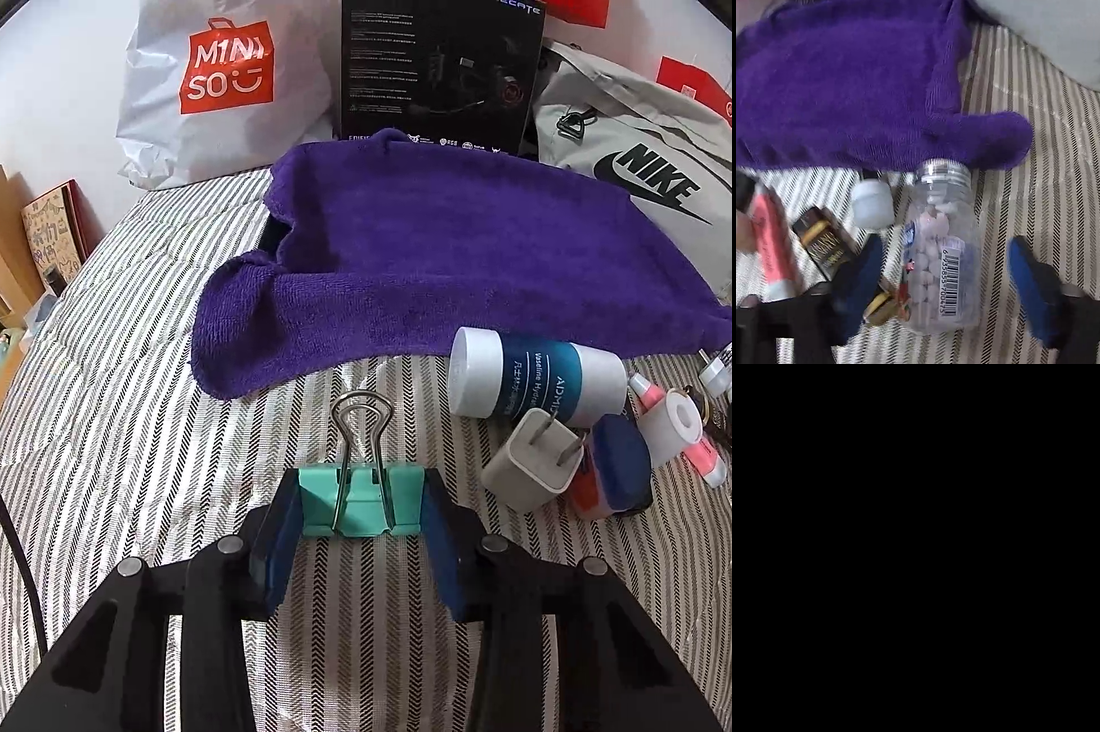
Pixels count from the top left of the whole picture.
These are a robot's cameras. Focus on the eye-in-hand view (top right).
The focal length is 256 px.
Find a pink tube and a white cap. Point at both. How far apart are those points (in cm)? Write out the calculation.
Pink tube: pixel (772, 245), depth ≈ 12.7 cm
White cap: pixel (873, 206), depth ≈ 13.0 cm
Offset across the image ≈ 7.4 cm
Depth offset = 13.0 − 12.7 = 0.3 cm
Straight-line distance = √(offset across the image² + depth offset²) = √(7.4² + 0.3²) = 7.4 cm
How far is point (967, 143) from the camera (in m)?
0.126
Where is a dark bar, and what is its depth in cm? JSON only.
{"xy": [826, 237], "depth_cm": 13.2}
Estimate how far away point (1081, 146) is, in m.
0.162
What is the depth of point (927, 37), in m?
0.220
